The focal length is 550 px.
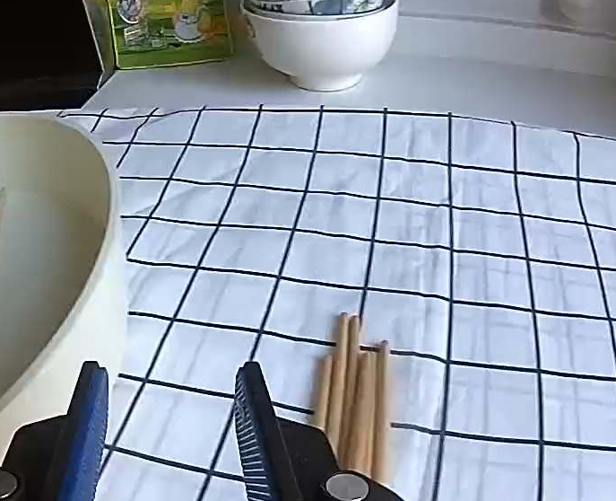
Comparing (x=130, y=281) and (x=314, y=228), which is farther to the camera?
(x=314, y=228)

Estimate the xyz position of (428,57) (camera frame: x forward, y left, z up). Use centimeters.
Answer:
(51.9, -12.7, 18.8)

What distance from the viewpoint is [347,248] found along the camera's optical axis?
31.5 cm

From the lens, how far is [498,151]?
0.362 meters

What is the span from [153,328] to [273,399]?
77mm

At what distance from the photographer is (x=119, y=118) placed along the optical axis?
0.428 m

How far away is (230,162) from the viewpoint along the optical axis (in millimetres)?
376

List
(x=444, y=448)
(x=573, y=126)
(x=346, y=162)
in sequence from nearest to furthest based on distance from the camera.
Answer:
1. (x=444, y=448)
2. (x=346, y=162)
3. (x=573, y=126)

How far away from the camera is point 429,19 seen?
0.499 metres

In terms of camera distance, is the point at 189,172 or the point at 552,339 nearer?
the point at 552,339

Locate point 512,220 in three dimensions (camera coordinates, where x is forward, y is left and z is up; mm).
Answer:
(330, -130, 18)

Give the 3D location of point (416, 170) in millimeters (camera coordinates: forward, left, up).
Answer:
(364, -74, 53)

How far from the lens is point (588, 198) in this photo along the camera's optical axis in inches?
13.38

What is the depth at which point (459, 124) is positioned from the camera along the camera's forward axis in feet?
1.221

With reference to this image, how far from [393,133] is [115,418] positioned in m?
0.262

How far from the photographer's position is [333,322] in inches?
10.81

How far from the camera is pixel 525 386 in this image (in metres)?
0.243

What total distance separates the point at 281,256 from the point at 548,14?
38.8 cm

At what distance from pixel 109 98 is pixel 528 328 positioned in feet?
1.373

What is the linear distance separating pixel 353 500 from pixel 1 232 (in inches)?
11.76

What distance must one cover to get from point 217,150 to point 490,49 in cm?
30.5

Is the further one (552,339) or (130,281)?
(130,281)

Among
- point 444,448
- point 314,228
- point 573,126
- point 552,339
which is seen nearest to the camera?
point 444,448
